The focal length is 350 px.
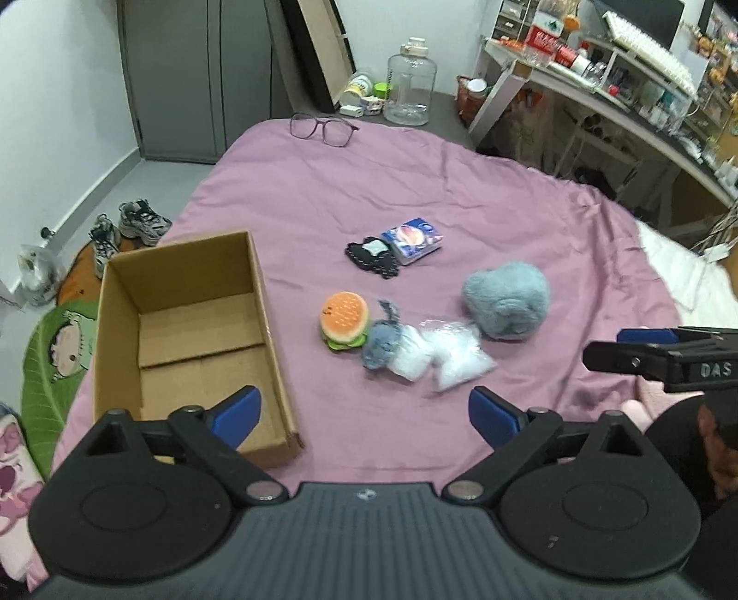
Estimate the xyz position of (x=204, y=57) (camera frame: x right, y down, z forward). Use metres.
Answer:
(-0.607, -0.945, 0.933)

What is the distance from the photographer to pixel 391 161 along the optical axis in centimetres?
58.0

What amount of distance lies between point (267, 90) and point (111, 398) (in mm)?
1213

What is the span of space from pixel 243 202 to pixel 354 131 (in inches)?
10.94

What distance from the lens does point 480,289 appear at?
1.158ft

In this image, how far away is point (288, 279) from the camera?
0.405 metres

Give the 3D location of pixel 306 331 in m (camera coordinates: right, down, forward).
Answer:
(-0.063, 0.024, 0.367)

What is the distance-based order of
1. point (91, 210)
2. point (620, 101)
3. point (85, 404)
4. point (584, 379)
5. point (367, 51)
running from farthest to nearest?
point (91, 210) → point (367, 51) → point (620, 101) → point (584, 379) → point (85, 404)

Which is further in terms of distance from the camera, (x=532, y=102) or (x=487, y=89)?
(x=532, y=102)

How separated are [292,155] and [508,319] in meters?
0.441

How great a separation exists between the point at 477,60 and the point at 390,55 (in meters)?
0.282

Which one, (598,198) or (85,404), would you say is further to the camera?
(598,198)

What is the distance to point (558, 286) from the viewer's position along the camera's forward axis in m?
0.443

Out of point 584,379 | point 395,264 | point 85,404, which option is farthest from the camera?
point 395,264

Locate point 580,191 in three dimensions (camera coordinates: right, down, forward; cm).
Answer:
(47.1, -25.7, 61.7)

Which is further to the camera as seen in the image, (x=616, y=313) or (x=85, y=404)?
(x=616, y=313)

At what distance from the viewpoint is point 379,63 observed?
93.9cm

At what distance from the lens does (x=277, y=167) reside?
523mm

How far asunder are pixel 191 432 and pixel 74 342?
1.061 meters

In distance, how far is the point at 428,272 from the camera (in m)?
0.437

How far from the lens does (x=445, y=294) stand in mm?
414

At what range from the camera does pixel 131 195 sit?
116.3cm

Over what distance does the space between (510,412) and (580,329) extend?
1.259ft
